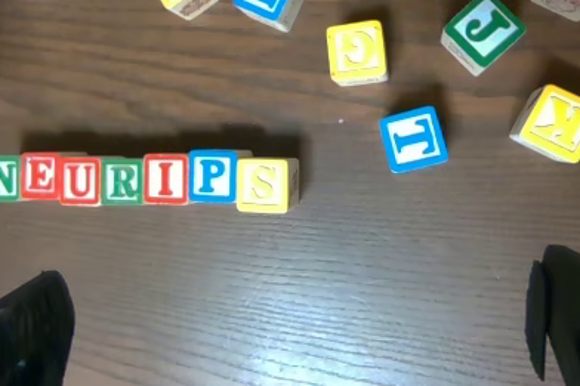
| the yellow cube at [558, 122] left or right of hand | Right |
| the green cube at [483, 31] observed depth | 246 millimetres |
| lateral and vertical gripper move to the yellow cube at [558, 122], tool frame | Right 131 millimetres, down 25 millimetres |
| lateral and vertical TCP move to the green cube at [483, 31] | Right 98 millimetres, up 13 millimetres |
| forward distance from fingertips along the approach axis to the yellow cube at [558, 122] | 144 millimetres |
